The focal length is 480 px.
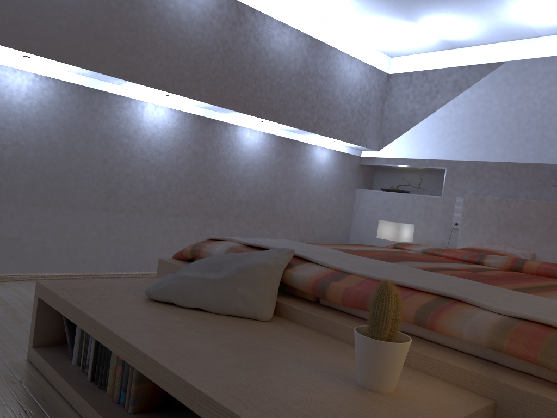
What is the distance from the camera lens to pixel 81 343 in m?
1.72

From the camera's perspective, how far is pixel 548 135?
3.98 metres

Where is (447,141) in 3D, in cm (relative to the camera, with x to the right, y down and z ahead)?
(162, -64, 462)

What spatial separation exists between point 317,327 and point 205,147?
255cm

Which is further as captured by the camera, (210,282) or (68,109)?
(68,109)

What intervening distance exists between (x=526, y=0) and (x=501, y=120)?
108 centimetres

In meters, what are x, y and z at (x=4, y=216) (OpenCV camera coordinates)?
(-1.69, 0.05, 2.97)

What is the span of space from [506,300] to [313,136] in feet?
10.8

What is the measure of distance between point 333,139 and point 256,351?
11.6 feet

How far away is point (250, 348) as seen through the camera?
1380 mm

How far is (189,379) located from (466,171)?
155 inches

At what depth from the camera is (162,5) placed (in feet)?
10.8

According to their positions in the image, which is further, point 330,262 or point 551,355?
point 330,262

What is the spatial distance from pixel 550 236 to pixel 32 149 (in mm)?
3831

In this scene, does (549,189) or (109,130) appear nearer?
(109,130)

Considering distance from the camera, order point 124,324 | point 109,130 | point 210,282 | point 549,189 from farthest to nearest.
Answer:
point 549,189 → point 109,130 → point 210,282 → point 124,324

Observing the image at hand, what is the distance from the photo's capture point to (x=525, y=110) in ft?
13.5

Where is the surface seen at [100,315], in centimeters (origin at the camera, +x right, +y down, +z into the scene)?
(-56, 33, 151)

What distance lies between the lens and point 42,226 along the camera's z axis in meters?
3.13

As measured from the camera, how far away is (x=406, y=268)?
6.97ft

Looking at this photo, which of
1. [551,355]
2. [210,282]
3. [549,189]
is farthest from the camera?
[549,189]

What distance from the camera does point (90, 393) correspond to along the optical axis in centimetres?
151

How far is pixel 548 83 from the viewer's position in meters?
4.02
